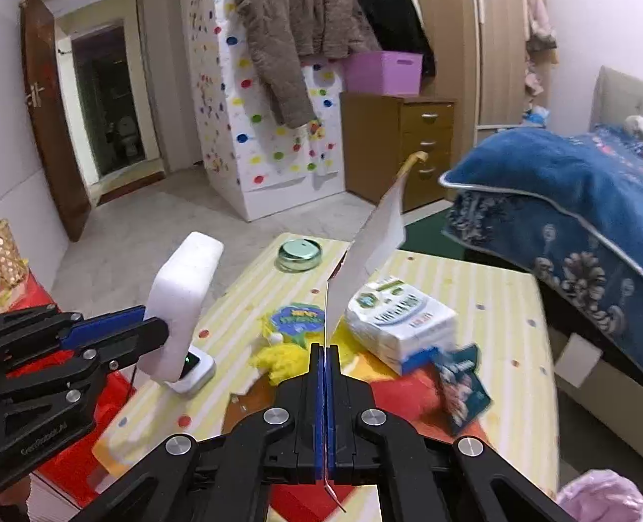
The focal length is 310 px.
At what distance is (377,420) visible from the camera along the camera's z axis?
0.245 feet

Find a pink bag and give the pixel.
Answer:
(608,515)

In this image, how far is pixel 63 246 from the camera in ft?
5.406

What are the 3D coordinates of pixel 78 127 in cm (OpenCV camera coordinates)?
(-287.8, -164.7, 260.5)

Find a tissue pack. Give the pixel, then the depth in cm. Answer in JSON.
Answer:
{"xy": [401, 324], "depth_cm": 25.1}

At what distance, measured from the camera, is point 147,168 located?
10.232 ft

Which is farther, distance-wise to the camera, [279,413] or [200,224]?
[200,224]

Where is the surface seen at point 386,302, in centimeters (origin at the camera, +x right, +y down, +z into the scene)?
(6.5, 4.1, 30.5)

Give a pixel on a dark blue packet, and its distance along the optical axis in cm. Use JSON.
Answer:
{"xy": [461, 389], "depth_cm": 23.9}

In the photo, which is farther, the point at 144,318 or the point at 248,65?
the point at 248,65

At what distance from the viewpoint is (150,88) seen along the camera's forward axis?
2.258m

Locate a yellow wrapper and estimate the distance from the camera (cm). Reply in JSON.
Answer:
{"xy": [285, 354], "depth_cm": 24.6}

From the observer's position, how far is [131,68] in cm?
261.1

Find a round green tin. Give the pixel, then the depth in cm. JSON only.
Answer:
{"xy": [298, 256], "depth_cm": 47.3}

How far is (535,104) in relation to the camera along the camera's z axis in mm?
1733

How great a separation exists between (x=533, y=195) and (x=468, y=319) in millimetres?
273

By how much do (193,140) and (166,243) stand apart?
1.673m

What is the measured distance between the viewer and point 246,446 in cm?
6.3

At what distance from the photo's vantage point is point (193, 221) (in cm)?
170.6

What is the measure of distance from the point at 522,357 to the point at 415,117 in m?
1.262

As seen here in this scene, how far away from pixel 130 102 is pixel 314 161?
3182 millimetres

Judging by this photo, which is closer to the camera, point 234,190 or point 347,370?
point 347,370

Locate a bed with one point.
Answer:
(597,218)
